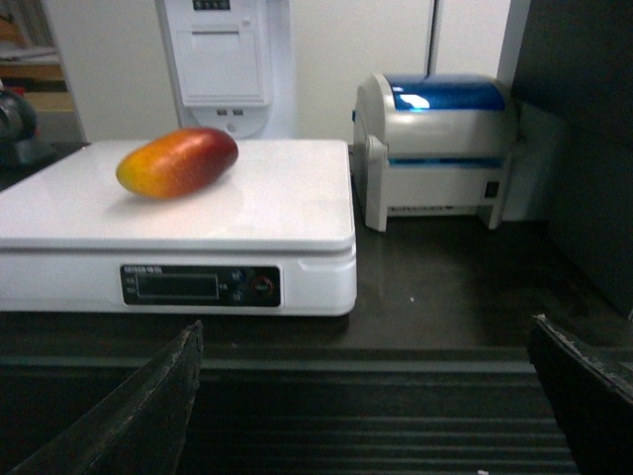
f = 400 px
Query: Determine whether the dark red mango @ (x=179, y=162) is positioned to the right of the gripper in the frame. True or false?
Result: False
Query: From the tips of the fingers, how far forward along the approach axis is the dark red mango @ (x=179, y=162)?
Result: 0.27 m
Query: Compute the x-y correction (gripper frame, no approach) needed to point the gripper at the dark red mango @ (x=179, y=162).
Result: Left 0.14 m, down 0.04 m
